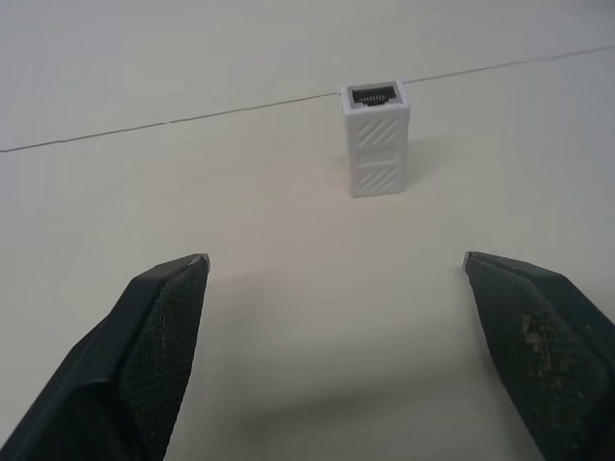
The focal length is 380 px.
more distant: pixel (270, 442) or the upright white coupler = The upright white coupler
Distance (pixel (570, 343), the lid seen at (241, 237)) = Not in the image
